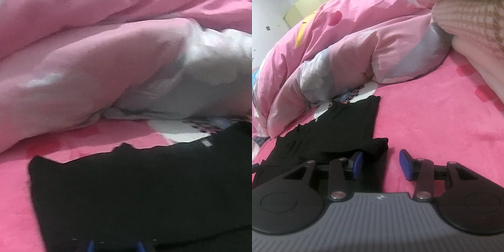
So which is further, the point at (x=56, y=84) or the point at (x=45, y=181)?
point at (x=56, y=84)
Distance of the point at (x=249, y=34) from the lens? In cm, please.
42.5
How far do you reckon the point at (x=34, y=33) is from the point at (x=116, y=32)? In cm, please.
9.7
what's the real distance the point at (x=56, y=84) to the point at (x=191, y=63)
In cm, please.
18.1
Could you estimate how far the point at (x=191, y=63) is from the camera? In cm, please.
38.7
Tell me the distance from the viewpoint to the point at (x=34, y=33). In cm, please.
30.5
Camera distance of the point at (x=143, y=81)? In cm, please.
39.7
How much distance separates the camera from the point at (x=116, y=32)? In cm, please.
34.4
